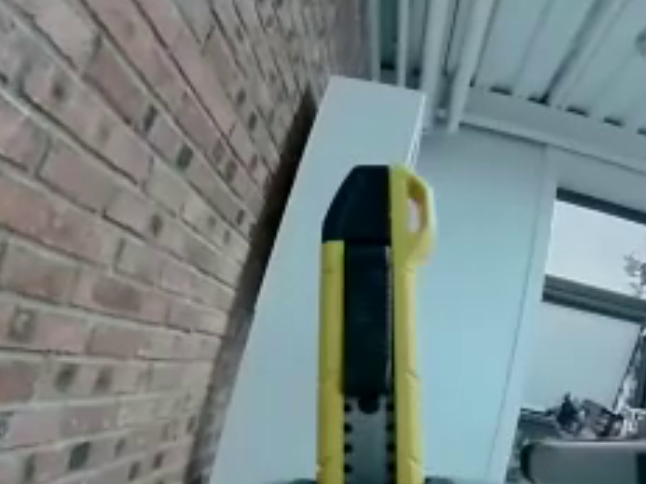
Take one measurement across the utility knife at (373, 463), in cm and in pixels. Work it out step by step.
True span ~ 2.7 cm
Endpoints: (317, 463), (420, 464)
Span in pixels = sqrt((420 - 317)**2 + (464 - 463)**2) = 103 px
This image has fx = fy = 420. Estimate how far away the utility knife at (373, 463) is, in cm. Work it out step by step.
Depth = focal length * true span / span in pixels = 420 * 2.7 / 103 = 11.0 cm
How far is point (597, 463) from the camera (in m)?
0.215
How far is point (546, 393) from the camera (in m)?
2.363
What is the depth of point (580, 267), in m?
2.451
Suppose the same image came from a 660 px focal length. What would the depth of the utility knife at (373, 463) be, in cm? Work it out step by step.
Depth = focal length * true span / span in pixels = 660 * 2.7 / 103 = 17.3 cm
